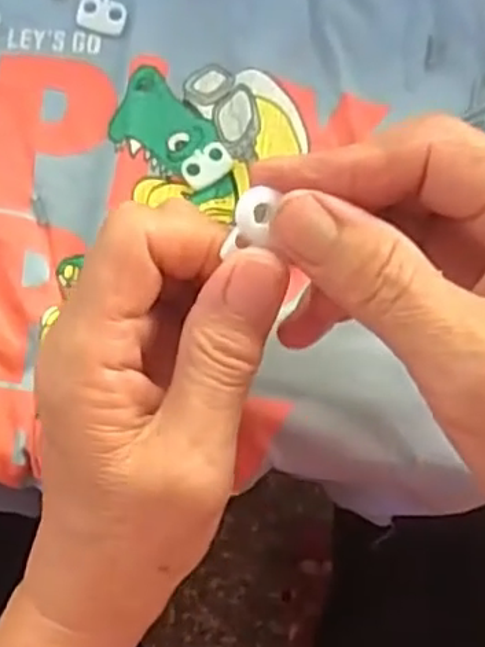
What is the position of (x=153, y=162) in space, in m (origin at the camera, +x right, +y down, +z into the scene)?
(-0.033, -0.059, 0.298)

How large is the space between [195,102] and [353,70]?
0.062 metres

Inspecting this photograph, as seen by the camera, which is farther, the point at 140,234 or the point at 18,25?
the point at 18,25

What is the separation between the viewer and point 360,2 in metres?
0.316

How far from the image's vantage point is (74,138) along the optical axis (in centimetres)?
30.1

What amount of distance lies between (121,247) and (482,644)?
279 mm

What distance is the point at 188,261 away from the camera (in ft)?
0.701

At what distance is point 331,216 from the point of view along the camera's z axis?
0.204 meters

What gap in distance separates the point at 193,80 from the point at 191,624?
605 millimetres

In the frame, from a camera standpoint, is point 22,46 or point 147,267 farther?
point 22,46

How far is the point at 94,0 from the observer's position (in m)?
0.311

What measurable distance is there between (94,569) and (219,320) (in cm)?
7.8

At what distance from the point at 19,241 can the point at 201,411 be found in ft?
0.386

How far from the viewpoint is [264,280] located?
21.1cm

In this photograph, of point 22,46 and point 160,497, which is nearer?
point 160,497

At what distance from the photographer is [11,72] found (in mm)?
306

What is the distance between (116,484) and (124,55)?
0.583 ft

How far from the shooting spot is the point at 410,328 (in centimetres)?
19.5

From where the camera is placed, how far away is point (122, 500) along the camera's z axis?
209mm

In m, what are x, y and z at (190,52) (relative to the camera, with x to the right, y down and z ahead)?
(-0.020, -0.103, 0.310)

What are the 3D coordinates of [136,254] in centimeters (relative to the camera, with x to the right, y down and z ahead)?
(-2.8, -1.8, 20.7)
